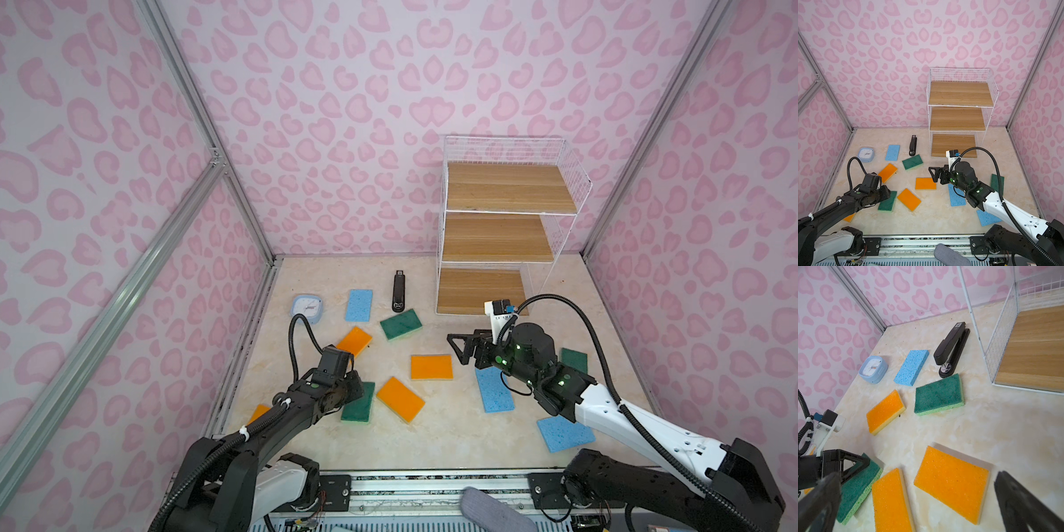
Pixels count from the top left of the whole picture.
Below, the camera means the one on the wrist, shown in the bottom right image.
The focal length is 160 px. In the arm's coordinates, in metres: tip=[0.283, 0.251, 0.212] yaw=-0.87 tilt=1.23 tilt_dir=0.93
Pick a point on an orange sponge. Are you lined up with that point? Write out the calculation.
Orange sponge: at (952, 483)
Going straight down, the gripper lands at: (991, 511)
Error right in the picture ≈ -0.046 m
Error up in the picture ≈ 0.035 m
Picture right, in the arm's axes = (cos(yaw), sin(yaw)) = (cos(-0.87), sin(-0.87)) = (0.645, -0.764)
Picture up, in the arm's axes = (-sin(yaw), cos(yaw)) = (0.764, 0.645)
Move = error right · picture right + error up · picture up = -0.046 · (0.645, -0.764) + 0.035 · (0.764, 0.645) = (-0.003, 0.058) m
Goal = tip + move = (0.283, 0.251) + (-0.003, 0.058) = (0.280, 0.309) m
Length of the move = √((-0.003)² + 0.058²) = 0.058 m
Lined up (within 0.02 m)? 0.058 ≥ 0.02, so no
